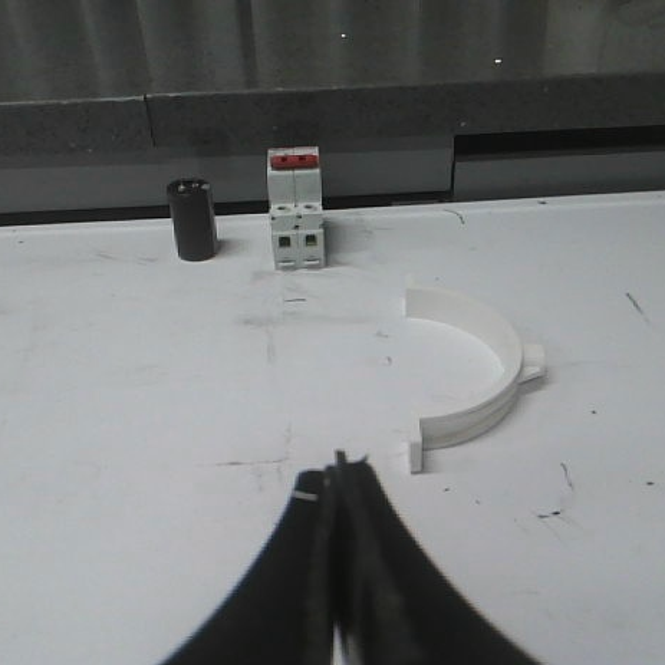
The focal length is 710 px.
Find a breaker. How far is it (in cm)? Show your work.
Location: (293, 168)
Endpoints: (270, 209), (320, 206)
Size in pixels = sqrt((320 - 270)^2 + (209 - 206)^2) = 50 px
Physical size: about 3.3 cm
Depth = focal length * physical size / size in pixels = 710 * 3.3 / 50 = 46.9 cm
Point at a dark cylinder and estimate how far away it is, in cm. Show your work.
Location: (188, 194)
Endpoints: (187, 180), (198, 260)
Size in pixels = sqrt((198 - 187)^2 + (260 - 180)^2) = 81 px
Physical size: about 5.5 cm
Depth = focal length * physical size / size in pixels = 710 * 5.5 / 81 = 48.2 cm
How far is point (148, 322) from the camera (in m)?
0.440
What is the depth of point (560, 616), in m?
0.263
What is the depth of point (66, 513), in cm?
31.4
